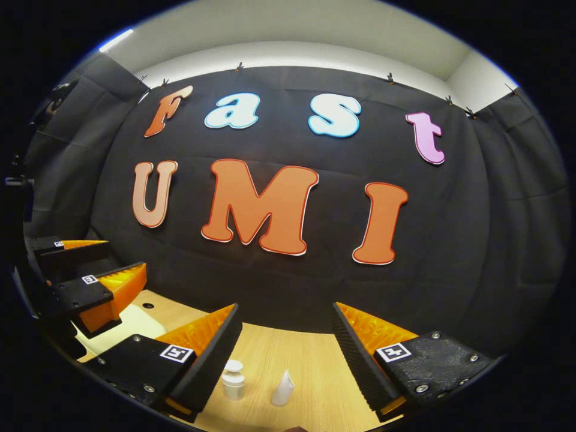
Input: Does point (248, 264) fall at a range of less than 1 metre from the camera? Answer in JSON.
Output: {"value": true}
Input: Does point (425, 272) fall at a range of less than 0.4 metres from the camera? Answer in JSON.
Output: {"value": false}
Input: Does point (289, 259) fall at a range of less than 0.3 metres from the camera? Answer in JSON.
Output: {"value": false}
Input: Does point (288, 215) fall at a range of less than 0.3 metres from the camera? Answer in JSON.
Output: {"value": false}
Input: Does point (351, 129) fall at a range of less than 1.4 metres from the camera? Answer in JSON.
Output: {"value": true}
